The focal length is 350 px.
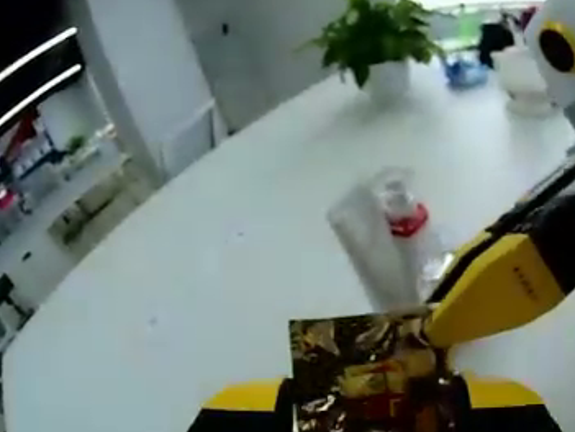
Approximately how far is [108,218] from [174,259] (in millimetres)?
3379

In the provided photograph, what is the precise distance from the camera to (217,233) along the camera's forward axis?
70.0 centimetres

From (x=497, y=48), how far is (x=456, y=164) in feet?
2.449

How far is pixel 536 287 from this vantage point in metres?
0.092

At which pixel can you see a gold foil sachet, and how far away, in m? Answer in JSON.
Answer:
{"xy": [371, 409], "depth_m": 0.114}

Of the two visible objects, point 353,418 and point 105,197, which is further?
point 105,197

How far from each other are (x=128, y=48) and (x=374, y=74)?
2.191m

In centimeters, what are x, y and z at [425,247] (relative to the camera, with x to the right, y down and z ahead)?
(11.9, 2.8, 28.4)

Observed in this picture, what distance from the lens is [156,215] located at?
3.111ft

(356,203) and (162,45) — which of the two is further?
(162,45)

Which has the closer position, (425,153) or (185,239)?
(425,153)

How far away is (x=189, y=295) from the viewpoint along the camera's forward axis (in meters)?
0.564

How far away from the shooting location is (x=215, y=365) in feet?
1.361

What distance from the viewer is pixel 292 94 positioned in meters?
2.975

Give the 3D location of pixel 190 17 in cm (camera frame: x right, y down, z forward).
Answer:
(-106.7, -196.4, 299.4)

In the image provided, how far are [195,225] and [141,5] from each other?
2.386 metres

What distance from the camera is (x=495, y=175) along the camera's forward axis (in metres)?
0.488

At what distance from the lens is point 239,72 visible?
10.236 feet
